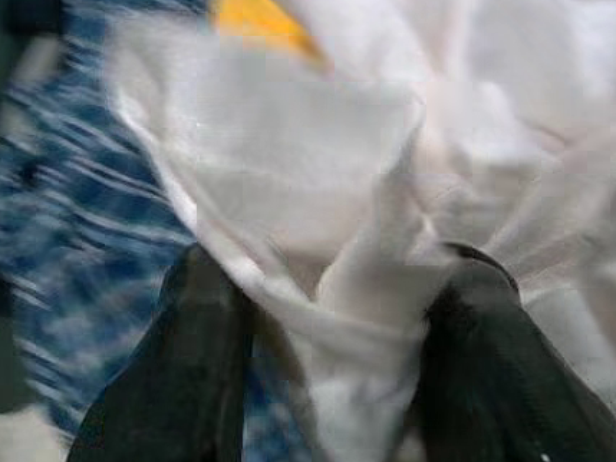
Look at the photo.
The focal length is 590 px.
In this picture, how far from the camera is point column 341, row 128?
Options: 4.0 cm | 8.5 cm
8.5 cm
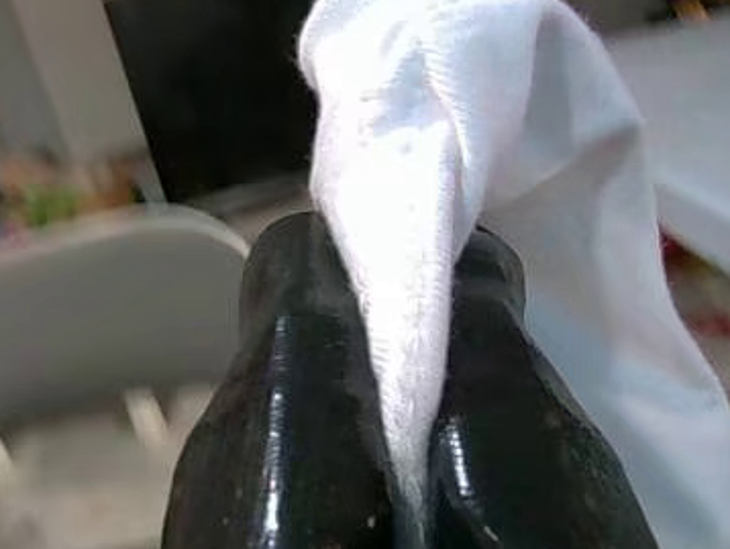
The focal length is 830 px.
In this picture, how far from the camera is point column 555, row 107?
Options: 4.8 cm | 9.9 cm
9.9 cm
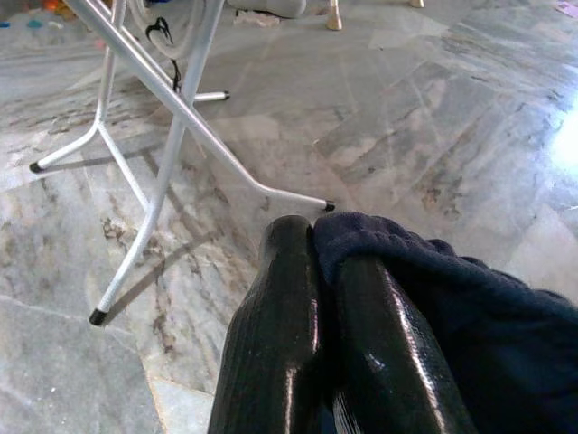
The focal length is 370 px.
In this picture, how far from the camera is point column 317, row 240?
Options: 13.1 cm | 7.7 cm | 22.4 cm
7.7 cm
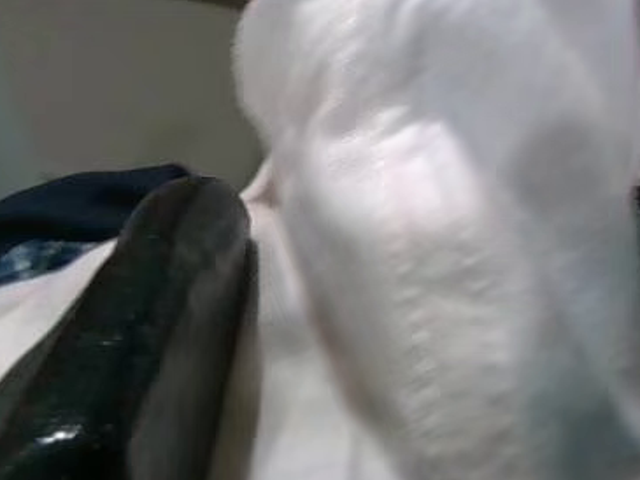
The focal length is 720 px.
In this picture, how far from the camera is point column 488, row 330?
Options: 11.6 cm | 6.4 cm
6.4 cm
